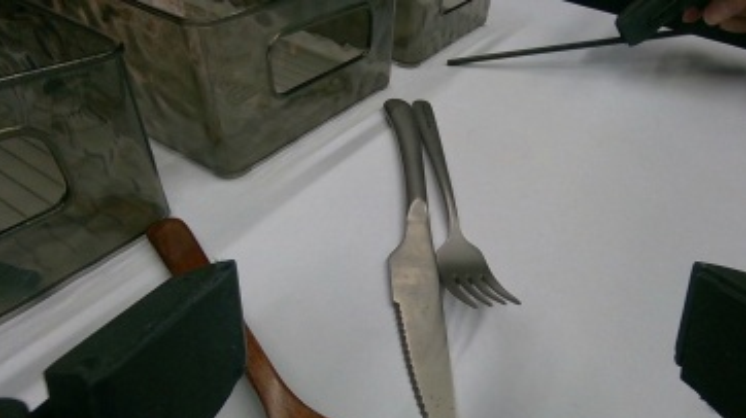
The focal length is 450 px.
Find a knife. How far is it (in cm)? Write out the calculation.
Location: (415, 289)
Endpoints: (392, 298), (439, 291)
Size in the image = sqrt((439 - 392)^2 + (298 - 291)^2) = 48 px
Physical size: about 2.0 cm
Distance = focal length * physical size / size in the image = 450 * 2.0 / 48 = 18.8 cm
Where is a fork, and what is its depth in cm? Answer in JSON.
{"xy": [464, 270], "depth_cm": 19.9}
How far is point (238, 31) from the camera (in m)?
0.19
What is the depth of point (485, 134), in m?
0.29
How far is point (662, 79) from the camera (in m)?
0.39
